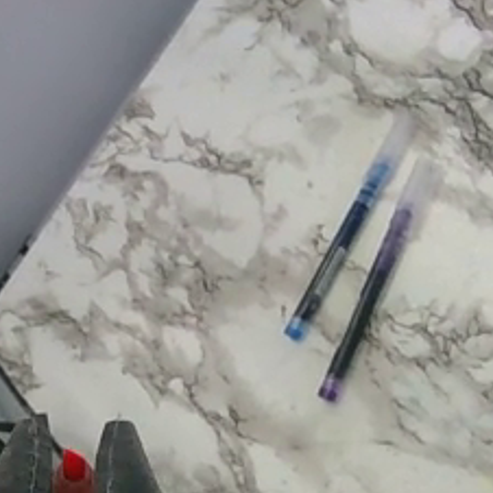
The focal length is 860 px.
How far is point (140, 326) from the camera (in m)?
0.585
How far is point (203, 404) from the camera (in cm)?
52.2
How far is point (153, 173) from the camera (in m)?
0.636
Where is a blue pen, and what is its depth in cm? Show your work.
Position in the image: (380, 175)
Edges: (292, 338), (409, 116)
Size in the image = sqrt((409 - 292)^2 + (338 - 116)^2) = 251 px
Actual size: about 14.4 cm
Depth = focal length * actual size / size in the image = 860 * 14.4 / 251 = 49.3 cm
